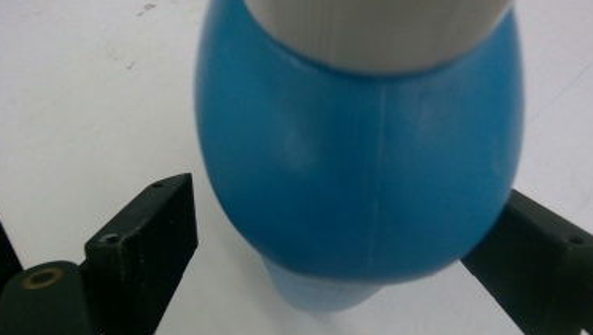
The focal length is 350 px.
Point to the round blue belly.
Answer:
(360, 181)

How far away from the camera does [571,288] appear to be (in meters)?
0.07

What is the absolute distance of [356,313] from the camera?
0.613 ft

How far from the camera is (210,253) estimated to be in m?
0.20

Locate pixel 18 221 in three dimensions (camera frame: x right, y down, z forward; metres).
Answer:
(-0.173, 0.034, 0.210)

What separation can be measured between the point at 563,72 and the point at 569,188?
0.09 meters

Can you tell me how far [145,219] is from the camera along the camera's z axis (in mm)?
73

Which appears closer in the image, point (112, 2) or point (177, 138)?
point (177, 138)

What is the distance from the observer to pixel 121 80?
0.25 metres

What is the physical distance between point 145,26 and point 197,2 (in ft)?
0.15

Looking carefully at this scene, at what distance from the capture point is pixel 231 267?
0.20 meters

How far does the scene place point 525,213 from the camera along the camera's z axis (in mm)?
77

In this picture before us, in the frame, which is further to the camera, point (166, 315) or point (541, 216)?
point (166, 315)

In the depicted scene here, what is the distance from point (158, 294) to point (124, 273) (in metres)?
0.01

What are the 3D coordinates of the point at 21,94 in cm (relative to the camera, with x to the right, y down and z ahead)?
(-20.0, -5.3, 24.7)

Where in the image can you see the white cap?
(383, 21)

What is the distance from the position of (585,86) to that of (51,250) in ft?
1.20

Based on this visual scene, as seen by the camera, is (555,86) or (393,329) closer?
(393,329)

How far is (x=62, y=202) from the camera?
0.21 metres
